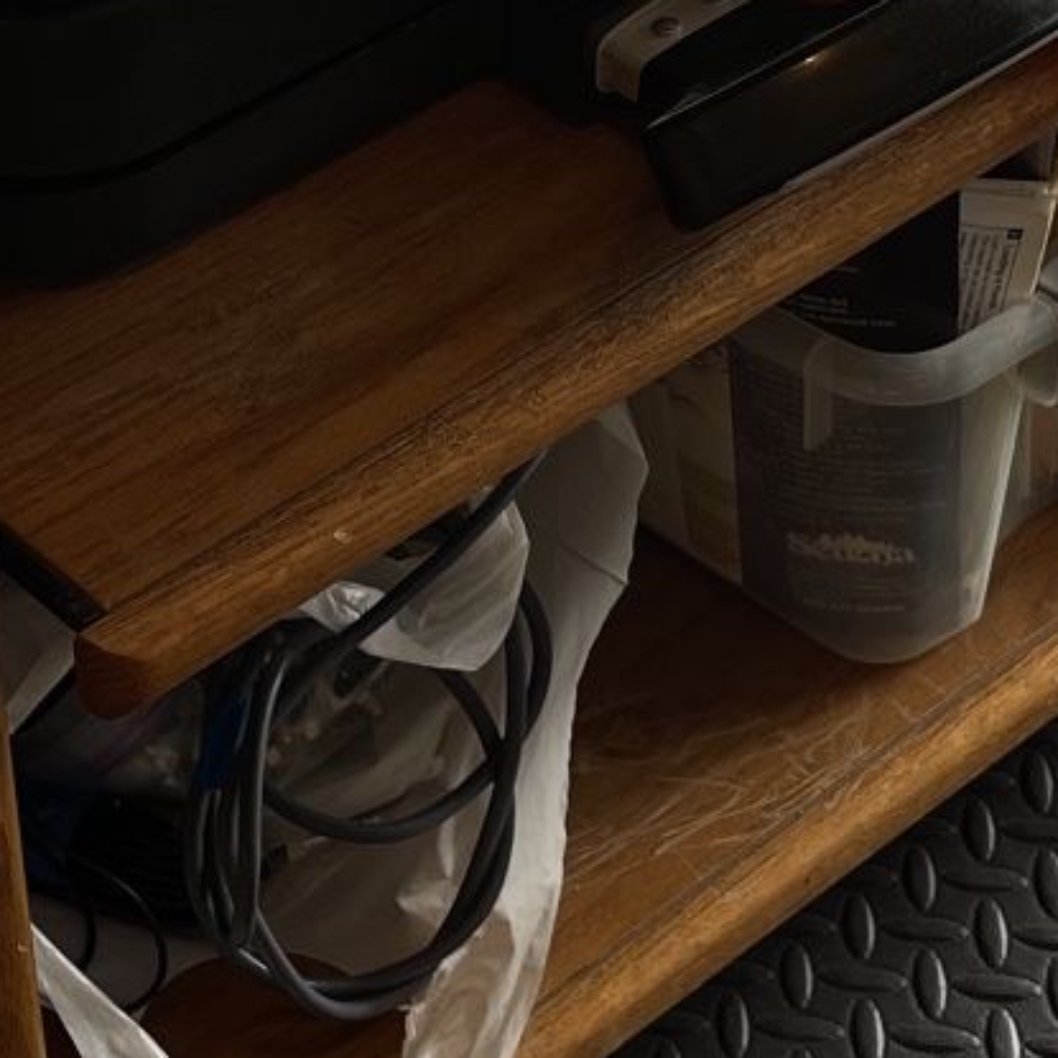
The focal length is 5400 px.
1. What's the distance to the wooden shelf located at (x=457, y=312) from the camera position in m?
1.67 m.
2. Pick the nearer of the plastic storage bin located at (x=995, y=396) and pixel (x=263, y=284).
Pixel (x=263, y=284).
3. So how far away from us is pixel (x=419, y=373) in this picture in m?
1.65 m.
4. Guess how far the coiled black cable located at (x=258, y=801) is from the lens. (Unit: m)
1.82 m.
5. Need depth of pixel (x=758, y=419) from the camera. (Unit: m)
1.96 m.
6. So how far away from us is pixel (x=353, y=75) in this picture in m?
1.70 m.
